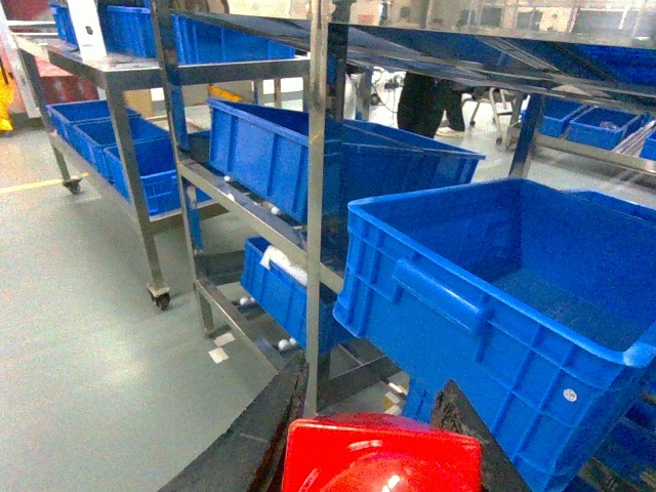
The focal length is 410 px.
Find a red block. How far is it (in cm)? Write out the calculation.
Location: (381, 455)
Edge pixels: (286, 452), (480, 452)
Size in pixels = 480 - 286 = 194 px
True size: about 3.1 cm
Distance from the camera = focal length * true size / size in pixels = 410 * 3.1 / 194 = 6.6 cm
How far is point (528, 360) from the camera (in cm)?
34.8
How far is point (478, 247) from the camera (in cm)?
73.6
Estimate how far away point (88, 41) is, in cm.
155.8
